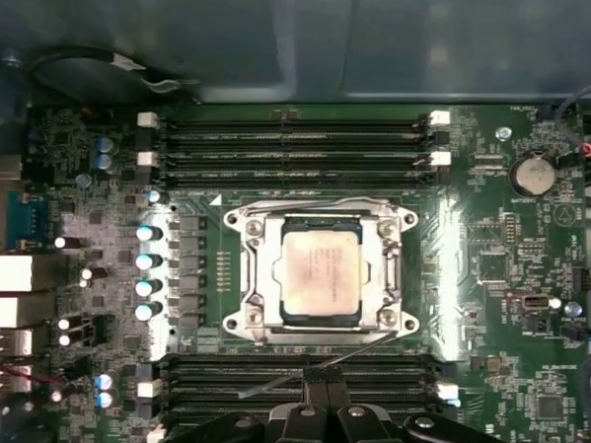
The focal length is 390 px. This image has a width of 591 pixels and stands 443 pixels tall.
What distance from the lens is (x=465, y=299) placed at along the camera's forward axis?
0.674 feet

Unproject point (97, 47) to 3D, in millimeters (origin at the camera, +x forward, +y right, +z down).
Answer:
(161, -81, -71)

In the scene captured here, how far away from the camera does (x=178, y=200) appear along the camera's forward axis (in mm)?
212

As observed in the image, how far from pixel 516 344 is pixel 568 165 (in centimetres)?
10.0

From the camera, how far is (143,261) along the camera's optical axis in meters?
0.202

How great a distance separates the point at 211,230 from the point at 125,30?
0.100 meters

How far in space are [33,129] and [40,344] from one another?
0.116 metres

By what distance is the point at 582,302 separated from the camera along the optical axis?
0.668 ft

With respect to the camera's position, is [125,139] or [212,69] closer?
[212,69]

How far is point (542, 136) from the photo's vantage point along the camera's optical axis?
8.26 inches

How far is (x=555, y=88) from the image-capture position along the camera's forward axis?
19.6 cm

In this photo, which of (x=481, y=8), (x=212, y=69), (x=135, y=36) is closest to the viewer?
(x=481, y=8)

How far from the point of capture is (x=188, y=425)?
0.200 meters

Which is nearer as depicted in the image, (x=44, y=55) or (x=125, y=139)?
(x=44, y=55)

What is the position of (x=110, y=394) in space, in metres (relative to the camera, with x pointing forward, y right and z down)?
(0.200, -0.096, 0.089)

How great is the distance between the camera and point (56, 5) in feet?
0.438

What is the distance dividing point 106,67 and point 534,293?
0.239 m

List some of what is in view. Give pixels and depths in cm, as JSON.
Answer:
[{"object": "coin battery", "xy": [532, 172], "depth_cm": 20.3}, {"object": "cpu cover", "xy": [265, 249], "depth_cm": 20.3}]
